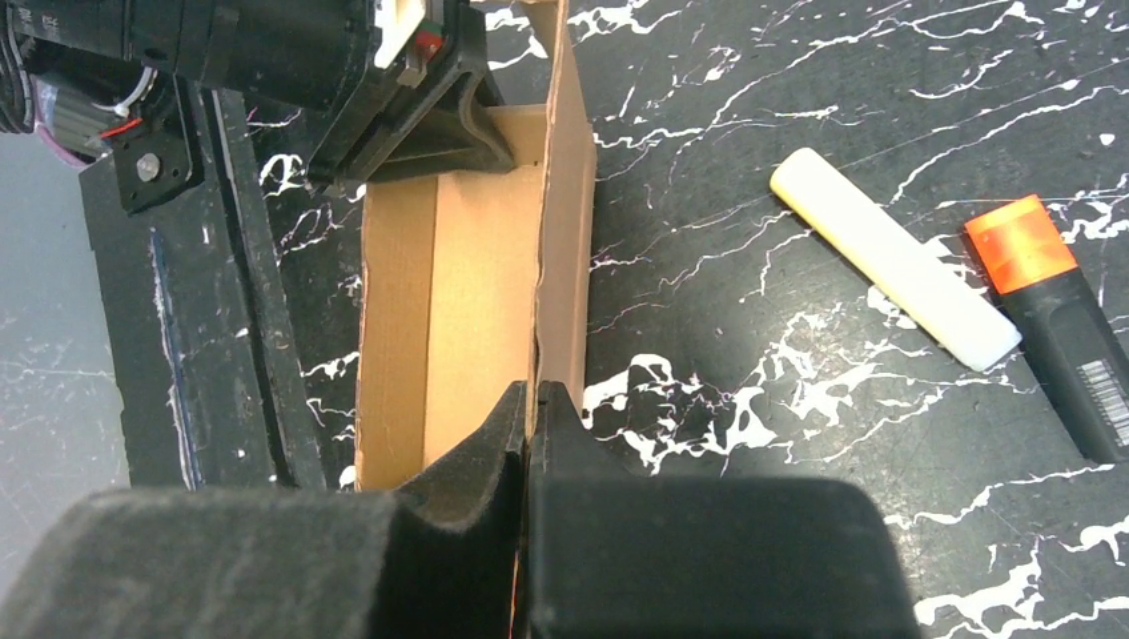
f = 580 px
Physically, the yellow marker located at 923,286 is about 4.6 in in length.
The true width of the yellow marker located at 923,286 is 0.9 in.
